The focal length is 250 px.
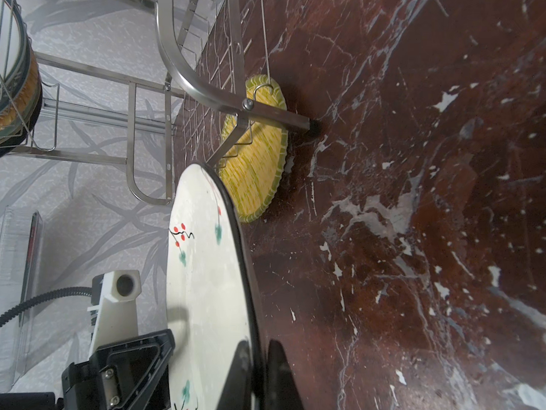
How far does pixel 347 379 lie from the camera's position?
8.55 inches

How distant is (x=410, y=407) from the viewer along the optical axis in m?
0.176

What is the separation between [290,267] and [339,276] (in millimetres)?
70

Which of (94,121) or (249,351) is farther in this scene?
(94,121)

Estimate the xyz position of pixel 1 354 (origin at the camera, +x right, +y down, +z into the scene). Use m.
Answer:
(-0.589, 0.302, 0.496)

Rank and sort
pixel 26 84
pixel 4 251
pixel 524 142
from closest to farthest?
pixel 524 142 < pixel 26 84 < pixel 4 251

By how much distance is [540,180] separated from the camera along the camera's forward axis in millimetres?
132

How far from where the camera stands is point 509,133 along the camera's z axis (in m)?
0.143

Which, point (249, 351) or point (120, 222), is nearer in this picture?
point (249, 351)

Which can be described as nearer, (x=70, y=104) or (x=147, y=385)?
(x=147, y=385)

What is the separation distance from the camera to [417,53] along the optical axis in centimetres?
18.3

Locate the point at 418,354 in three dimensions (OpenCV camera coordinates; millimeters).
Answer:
(97, 93, 173)

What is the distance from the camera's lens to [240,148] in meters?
0.384

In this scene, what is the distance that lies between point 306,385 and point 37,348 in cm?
69.3

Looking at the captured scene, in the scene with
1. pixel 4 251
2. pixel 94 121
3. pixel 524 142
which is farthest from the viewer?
pixel 94 121

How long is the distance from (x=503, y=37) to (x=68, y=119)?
945 millimetres

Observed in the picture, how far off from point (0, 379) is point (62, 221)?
347 mm

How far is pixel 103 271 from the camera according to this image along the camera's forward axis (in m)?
0.675

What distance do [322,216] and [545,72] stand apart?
0.525ft

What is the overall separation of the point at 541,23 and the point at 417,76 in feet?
0.189

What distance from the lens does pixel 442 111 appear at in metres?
0.168

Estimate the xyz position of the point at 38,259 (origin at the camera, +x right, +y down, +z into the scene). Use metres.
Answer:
(-0.579, 0.126, 0.575)

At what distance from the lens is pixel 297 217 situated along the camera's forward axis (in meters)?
0.281
